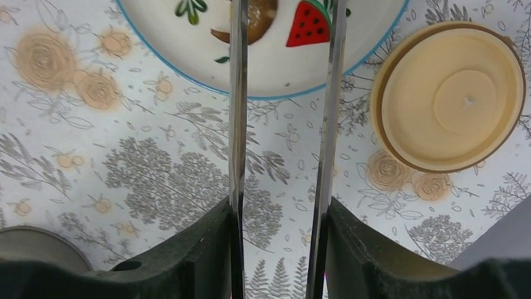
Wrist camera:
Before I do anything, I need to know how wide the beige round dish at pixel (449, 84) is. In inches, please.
4.4 inches
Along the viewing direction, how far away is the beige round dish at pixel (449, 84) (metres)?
0.252 metres
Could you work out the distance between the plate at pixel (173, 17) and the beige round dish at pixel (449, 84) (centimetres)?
20.4 centimetres
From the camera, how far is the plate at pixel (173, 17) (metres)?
0.236 metres
